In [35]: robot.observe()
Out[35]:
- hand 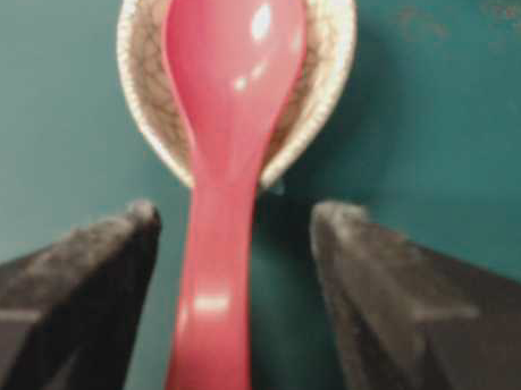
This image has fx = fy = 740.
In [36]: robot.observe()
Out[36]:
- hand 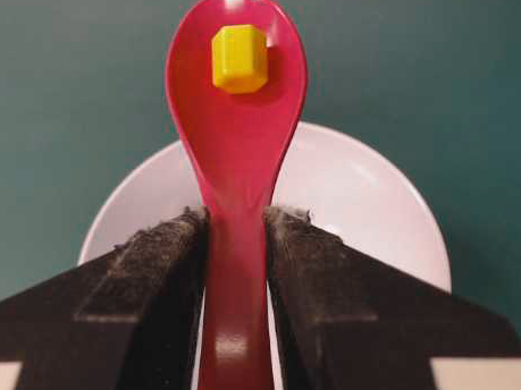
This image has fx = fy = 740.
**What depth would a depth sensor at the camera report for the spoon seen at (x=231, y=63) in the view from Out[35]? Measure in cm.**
Approximately 20.1 cm.

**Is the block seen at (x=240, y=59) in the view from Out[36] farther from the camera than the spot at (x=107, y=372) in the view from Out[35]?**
Yes.

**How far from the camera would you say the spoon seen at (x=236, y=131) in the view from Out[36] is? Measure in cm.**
Approximately 15.2 cm.

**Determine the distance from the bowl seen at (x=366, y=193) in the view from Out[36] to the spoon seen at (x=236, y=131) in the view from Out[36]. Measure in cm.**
Approximately 19.2 cm.

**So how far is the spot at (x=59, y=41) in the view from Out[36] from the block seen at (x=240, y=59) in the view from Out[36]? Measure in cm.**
Approximately 33.6 cm.

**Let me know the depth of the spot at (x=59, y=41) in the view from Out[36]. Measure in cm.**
Approximately 45.4 cm.

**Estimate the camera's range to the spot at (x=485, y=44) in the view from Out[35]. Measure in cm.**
Approximately 22.6 cm.

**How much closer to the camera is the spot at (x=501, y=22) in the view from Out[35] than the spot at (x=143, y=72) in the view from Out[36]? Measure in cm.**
20.7 cm.

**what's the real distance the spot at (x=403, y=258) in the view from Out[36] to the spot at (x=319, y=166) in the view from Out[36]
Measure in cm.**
Approximately 5.8 cm.

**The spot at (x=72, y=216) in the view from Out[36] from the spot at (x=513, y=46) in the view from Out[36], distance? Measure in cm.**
Approximately 26.6 cm.

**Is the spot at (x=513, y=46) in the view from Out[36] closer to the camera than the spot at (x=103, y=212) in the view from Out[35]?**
No.

